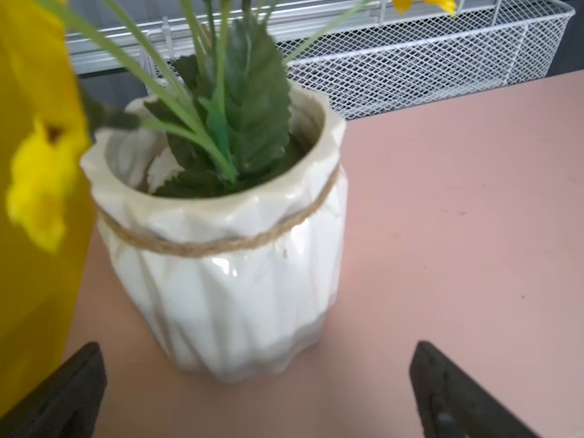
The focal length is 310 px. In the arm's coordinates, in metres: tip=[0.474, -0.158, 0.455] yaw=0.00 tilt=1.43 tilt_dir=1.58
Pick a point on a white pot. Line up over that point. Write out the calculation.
White pot: pixel (232, 309)
Spot straight below the gripper: (256, 356)
Gap right in the picture ≈ -0.005 m
Gap up in the picture ≈ 0.003 m
Picture right, in the arm's axes = (cos(yaw), sin(yaw)) = (cos(0.00), sin(0.00)) = (1.000, 0.000)
Picture up, in the arm's axes = (-sin(yaw), cos(yaw)) = (0.000, 1.000)
Move = gap right × picture right + gap up × picture up = -0.005 × (1.000, 0.000) + 0.003 × (0.000, 1.000) = (-0.005, 0.003) m
Goal = tip + move = (0.474, -0.158) + (-0.005, 0.003) = (0.469, -0.155) m
Distance to move = √((-0.005)² + 0.003²) = 0.006 m
Lined up before the move (within 0.02 m)? 0.006 < 0.02, so yes
